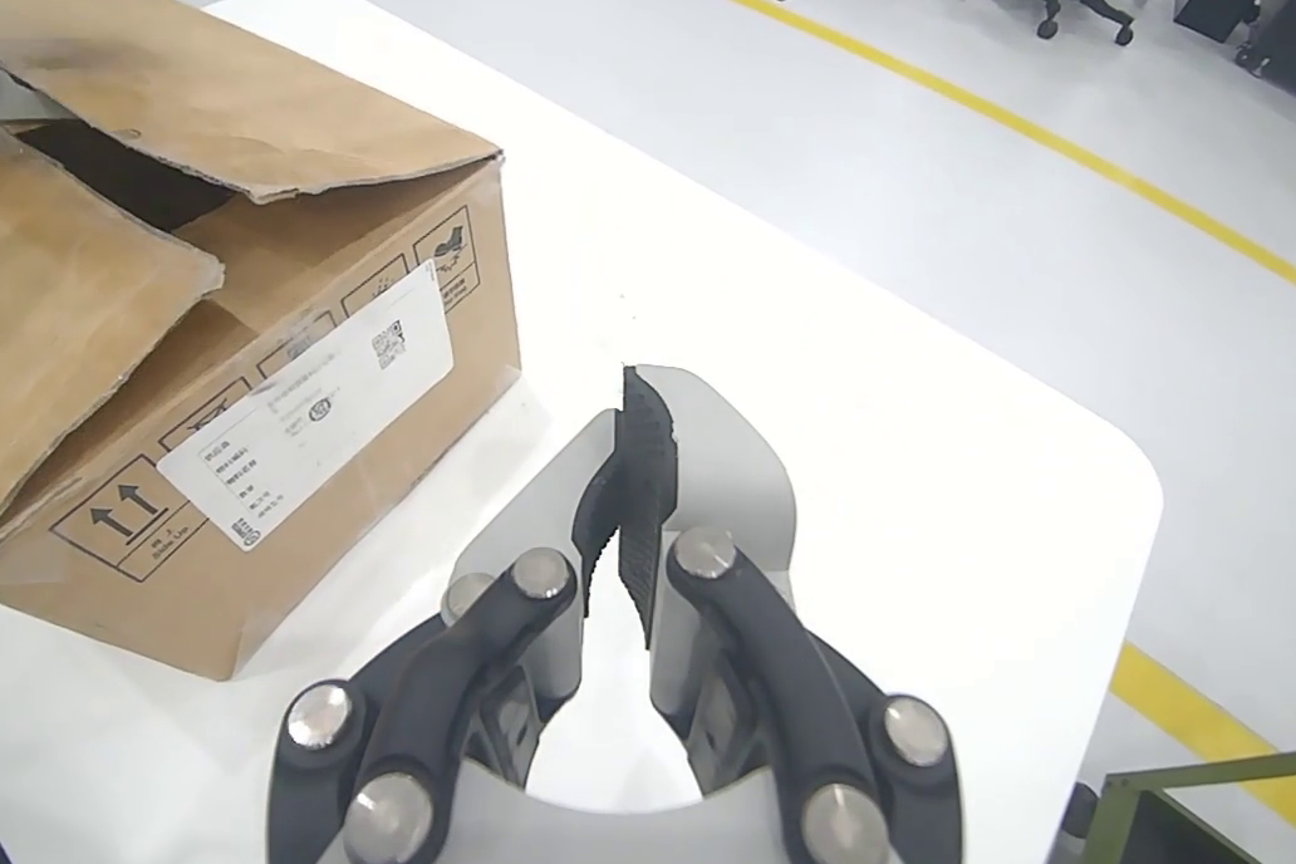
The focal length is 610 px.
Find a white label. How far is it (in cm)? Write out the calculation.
Position in the image: (276, 443)
Edge pixels: (199, 508), (445, 321)
Span in the image = √((445 - 199)² + (508 - 321)²) = 309 px
True span ≈ 12.6 cm
Depth = focal length · true span / span in the image = 610 · 12.6 / 309 = 24.9 cm
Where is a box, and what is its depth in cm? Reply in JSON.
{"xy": [86, 333], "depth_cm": 19.0}
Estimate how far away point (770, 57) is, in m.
1.828
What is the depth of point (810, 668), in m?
0.072
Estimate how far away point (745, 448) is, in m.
0.102
